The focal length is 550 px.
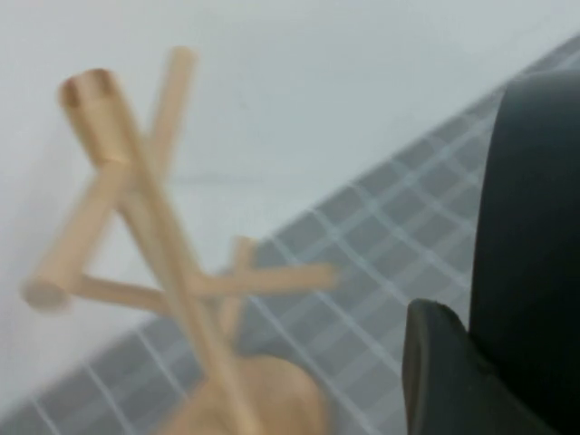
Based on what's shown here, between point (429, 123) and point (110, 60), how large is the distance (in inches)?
12.83

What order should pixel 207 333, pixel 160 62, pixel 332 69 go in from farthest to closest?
pixel 332 69 → pixel 160 62 → pixel 207 333

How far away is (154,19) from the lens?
13.14 inches

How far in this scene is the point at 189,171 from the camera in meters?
0.410

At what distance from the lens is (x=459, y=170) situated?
1.694ft

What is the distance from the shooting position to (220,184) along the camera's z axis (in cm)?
43.6

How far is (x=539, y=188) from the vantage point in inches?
4.00

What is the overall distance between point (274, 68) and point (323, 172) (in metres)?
0.125

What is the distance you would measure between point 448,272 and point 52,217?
29.9 centimetres

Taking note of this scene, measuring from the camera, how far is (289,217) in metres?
0.509

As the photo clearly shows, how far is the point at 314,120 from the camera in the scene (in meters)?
0.456

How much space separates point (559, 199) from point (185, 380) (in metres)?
0.387

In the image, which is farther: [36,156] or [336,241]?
[336,241]

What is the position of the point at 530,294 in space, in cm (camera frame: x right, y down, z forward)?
(4.1, 1.3, 9.7)

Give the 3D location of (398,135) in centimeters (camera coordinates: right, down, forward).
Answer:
(10.2, -8.4, 53.1)

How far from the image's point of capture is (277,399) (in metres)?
0.396

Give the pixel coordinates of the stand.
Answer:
(149, 218)

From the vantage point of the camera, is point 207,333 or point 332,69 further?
point 332,69
